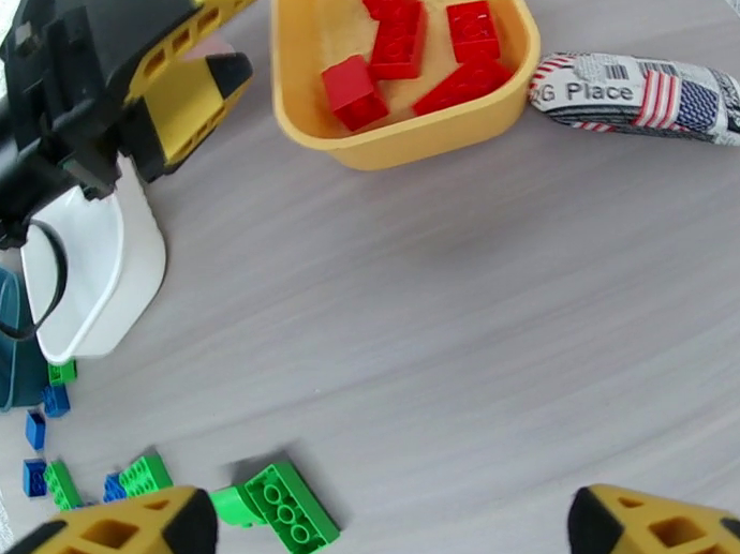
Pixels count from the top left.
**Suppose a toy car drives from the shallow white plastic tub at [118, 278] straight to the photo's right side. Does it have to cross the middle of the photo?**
yes

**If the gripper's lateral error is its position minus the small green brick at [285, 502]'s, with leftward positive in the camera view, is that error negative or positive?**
negative

